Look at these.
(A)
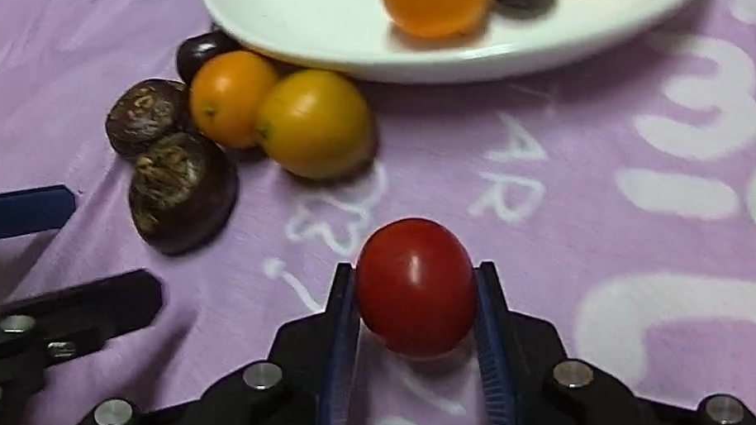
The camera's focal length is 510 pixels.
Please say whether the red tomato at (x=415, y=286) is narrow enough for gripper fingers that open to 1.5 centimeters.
no

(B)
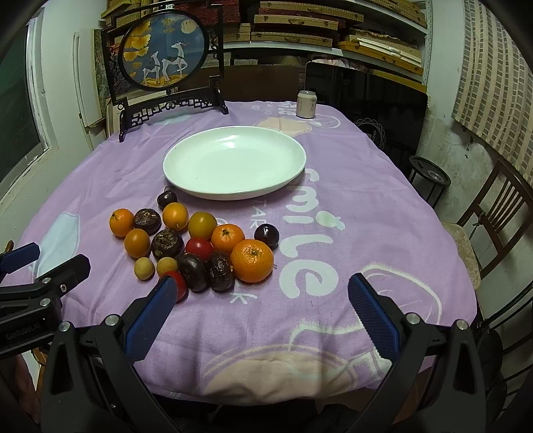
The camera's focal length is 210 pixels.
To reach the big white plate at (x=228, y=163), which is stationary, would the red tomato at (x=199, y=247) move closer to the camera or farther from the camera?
farther

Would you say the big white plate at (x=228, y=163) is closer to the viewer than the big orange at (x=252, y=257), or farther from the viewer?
farther

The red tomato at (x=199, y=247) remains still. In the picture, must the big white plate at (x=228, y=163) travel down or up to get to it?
down

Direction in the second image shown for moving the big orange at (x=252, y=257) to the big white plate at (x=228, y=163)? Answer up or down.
up

